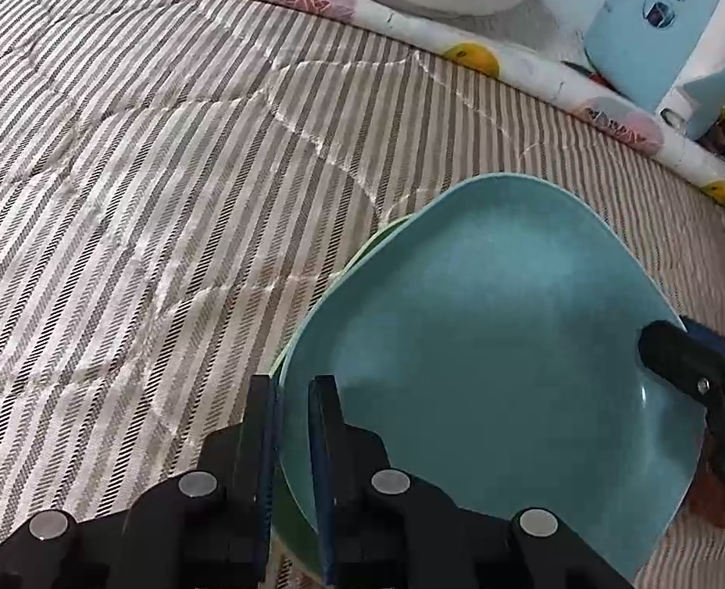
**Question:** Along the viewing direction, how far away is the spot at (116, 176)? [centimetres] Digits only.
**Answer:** 19

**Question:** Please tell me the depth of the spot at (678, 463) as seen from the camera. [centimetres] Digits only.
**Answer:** 14

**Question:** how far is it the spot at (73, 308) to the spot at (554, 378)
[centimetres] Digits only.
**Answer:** 18

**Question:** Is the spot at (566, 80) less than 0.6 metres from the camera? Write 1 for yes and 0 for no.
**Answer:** 1

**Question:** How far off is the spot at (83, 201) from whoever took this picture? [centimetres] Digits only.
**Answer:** 18

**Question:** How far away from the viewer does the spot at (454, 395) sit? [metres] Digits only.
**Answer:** 0.15

